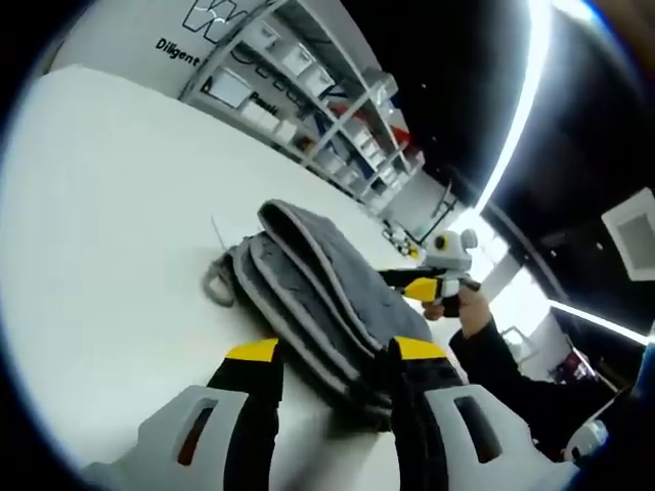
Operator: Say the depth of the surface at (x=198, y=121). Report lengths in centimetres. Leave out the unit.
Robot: 40.1
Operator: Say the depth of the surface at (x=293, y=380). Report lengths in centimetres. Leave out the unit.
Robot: 11.9
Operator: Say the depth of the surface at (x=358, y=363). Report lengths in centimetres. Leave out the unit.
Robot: 11.6
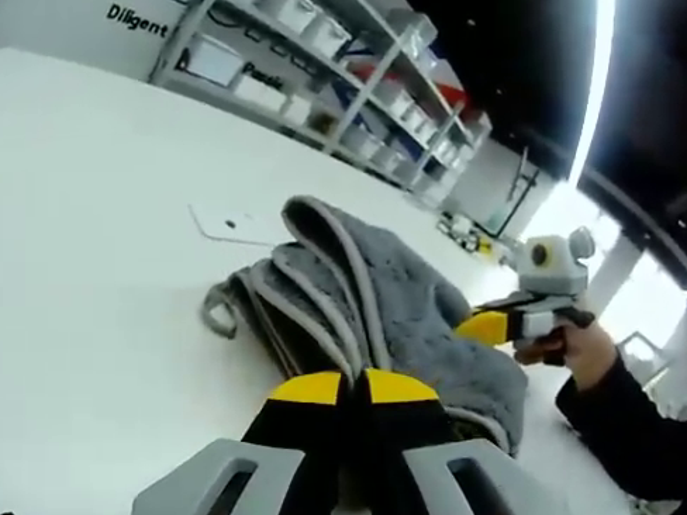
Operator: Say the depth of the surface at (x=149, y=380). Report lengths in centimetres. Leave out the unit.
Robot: 9.9
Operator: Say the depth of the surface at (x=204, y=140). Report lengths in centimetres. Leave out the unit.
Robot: 40.6
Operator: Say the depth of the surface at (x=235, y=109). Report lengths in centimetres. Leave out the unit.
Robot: 221.9
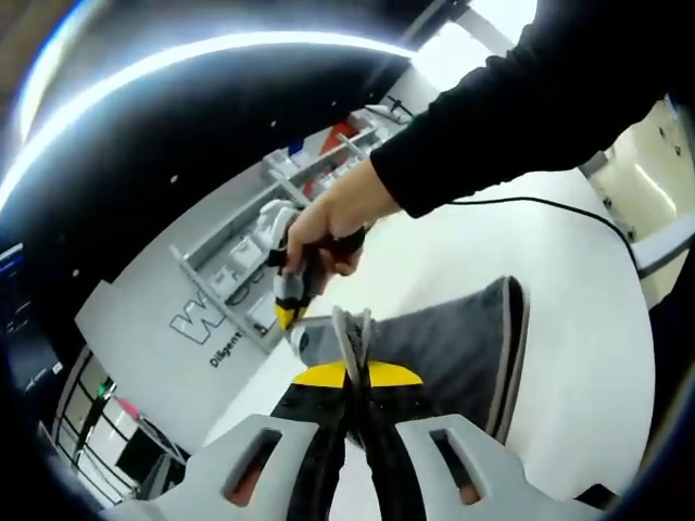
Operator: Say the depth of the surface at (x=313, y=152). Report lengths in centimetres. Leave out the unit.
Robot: 391.9
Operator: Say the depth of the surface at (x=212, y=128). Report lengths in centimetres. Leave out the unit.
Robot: 193.9
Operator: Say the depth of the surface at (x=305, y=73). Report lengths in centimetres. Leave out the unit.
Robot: 238.2
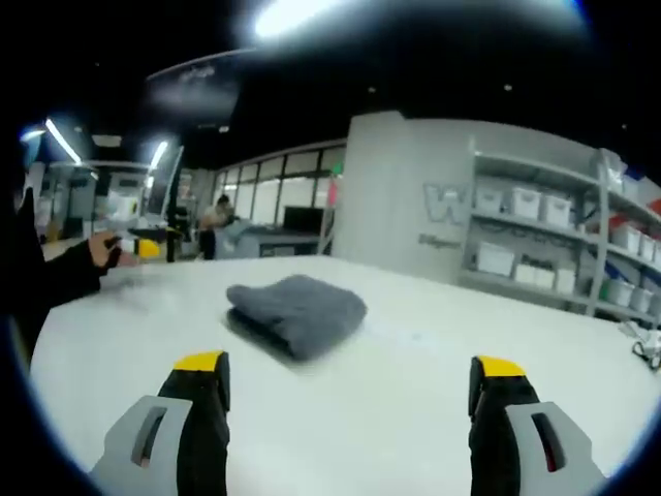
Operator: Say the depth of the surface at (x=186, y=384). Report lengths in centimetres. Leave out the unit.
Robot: 6.5
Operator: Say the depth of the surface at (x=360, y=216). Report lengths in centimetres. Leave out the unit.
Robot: 284.2
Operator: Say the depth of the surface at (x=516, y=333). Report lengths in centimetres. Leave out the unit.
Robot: 37.7
